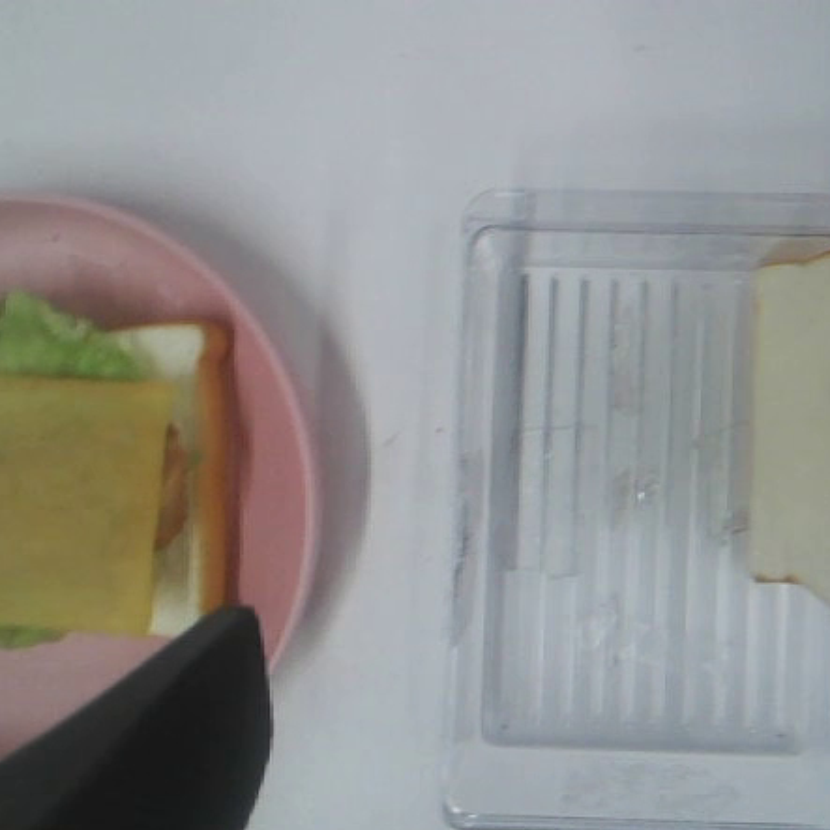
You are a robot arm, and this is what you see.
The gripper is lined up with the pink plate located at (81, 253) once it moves 162 millimeters left and 7 millimeters up.
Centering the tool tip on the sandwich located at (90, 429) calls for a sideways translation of 146 millimeters left.
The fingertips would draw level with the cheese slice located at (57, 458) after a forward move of 182 millimeters.
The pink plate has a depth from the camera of 334 millimeters.
